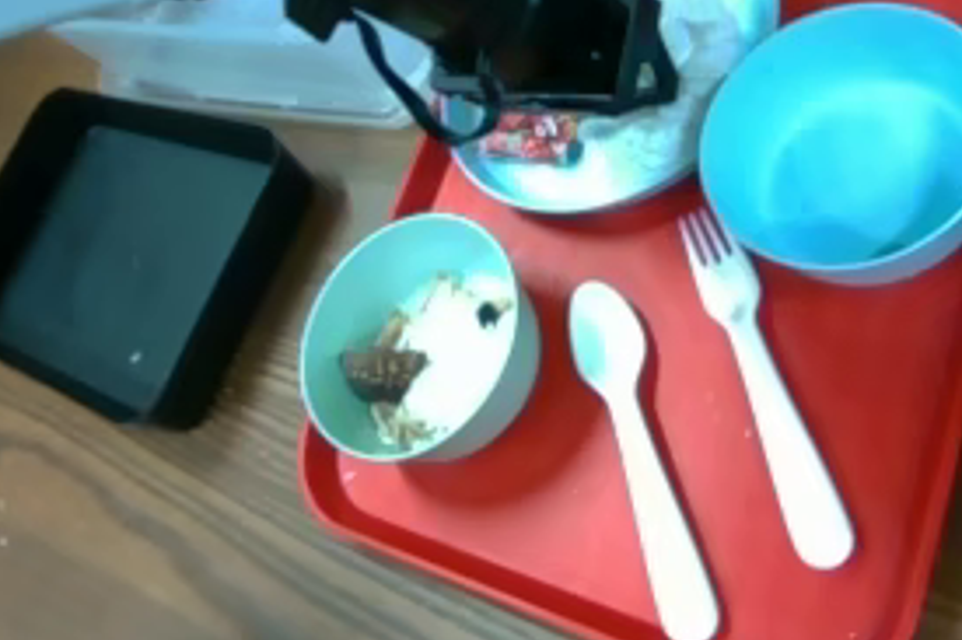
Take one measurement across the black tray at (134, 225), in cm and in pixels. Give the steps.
True size ≈ 18.9 cm
Edges: (53, 384), (188, 115)
Size in pixels = √((188 - 53)² + (384 - 115)²) = 301 px
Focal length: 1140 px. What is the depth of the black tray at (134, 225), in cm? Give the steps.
Depth = focal length · true size / size in pixels = 1140 · 18.9 / 301 = 71.6 cm
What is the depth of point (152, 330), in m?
0.684
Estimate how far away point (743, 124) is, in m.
0.492
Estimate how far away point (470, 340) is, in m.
0.539
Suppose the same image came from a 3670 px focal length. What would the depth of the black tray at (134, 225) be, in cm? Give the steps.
Depth = focal length · true size / size in pixels = 3670 · 18.9 / 301 = 230.4 cm
